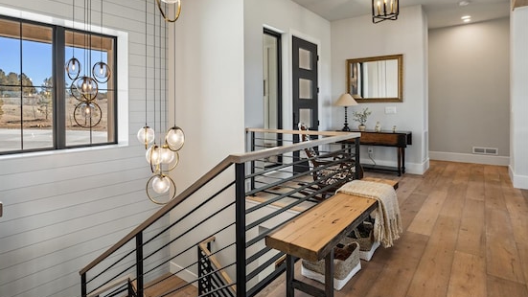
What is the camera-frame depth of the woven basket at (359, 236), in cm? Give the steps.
Opposite edges: (344, 238), (374, 238)
Real size across the line of sight: about 24.0 cm
Size in the image = 374 - 344 = 30 px
Focal length: about 310 px
Distance = focal length * real size / size in the image = 310 * 24.0 / 30 = 248.0 cm
